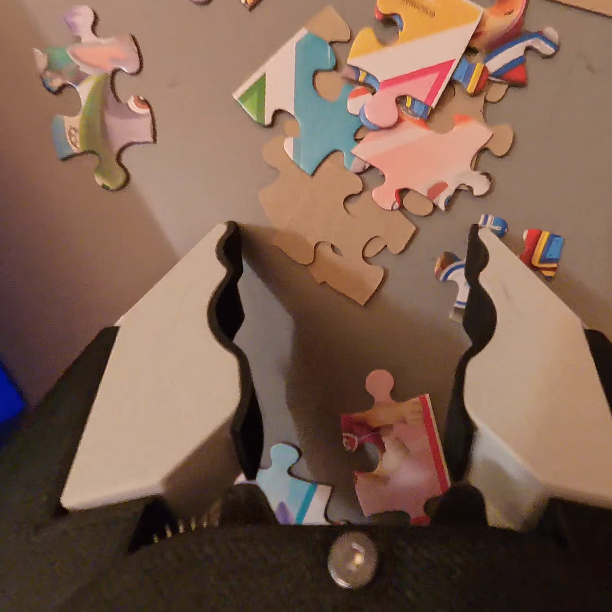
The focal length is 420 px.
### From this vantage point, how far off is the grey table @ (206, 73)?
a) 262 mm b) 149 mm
b

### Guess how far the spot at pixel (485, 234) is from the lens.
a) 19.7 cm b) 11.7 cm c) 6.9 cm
b

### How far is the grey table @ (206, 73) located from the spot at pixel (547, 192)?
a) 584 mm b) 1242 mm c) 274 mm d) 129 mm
d

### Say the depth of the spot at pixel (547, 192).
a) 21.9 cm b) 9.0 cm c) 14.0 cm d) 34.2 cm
c

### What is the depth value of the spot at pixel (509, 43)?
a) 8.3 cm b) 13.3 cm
b

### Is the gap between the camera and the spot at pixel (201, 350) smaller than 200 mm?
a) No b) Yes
b

